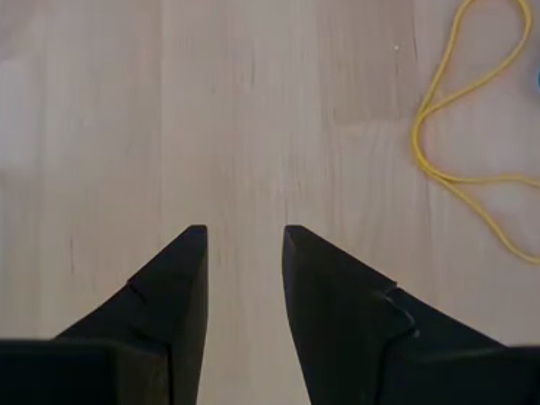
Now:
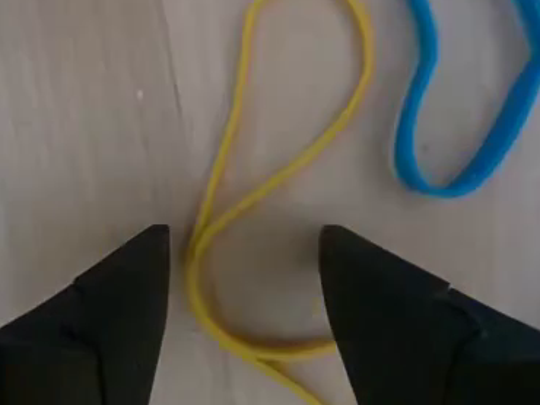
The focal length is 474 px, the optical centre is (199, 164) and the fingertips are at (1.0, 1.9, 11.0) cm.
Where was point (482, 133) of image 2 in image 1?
out of view
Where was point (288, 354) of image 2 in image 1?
[464, 180]
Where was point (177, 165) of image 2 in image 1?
[412, 79]
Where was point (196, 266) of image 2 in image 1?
[417, 127]
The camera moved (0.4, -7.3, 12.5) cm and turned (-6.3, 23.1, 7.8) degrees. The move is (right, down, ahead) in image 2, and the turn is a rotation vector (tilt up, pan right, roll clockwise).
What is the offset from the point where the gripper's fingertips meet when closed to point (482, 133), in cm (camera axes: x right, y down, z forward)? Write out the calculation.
In image 1: out of view, so can't triangulate
Depth by eye ≈ 10.9 cm
Right of the camera = (x − centre x) × depth / focal length = (482 − 199) × 10.9 / 474 = 6.5 cm
Down from the camera = (y − centre y) × depth / focal length = (133 − 164) × 10.9 / 474 = -0.7 cm
From the fingertips = (right, down, depth) − fingertips = (6.5, -0.7, 10.9) − (1.0, 1.9, 11.0) = (5.5, -2.6, -0.1) cm
If I closed now, would that point be between the fingertips? no
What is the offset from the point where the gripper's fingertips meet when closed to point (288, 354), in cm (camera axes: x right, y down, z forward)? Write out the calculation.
In image 1: (464, 180)
Lens distortion: small
Without the rotation = (464, 180) rotated by (6.3, -23.1, -7.8) degrees = (247, 109)
Parallax in y = 109 − 354 = -245 px
Pixels from centre = 109 − 164 = -55 px
Depth = (focal length × move down − pixels from centre × move ahead) / parallax = (474 × (-7.3) − (-55) × 12.5) / (-245) = (-3460.2 − (-687.5)) / (-245) = -2772.7 / (-245) = 11.3 cm
Right of the camera = (x − centre x) × depth / focal length = (288 − 199) × 11.3 / 474 = 2.1 cm
Down from the camera = (y − centre y) × depth / focal length = (354 − 164) × 11.3 / 474 = 4.5 cm
From the fingertips = (right, down, depth) − fingertips = (2.1, 4.5, 11.3) − (1.0, 1.9, 11.0) = (1.1, 2.6, 0.3) cm
If I closed now, would that point be between the fingertips? no
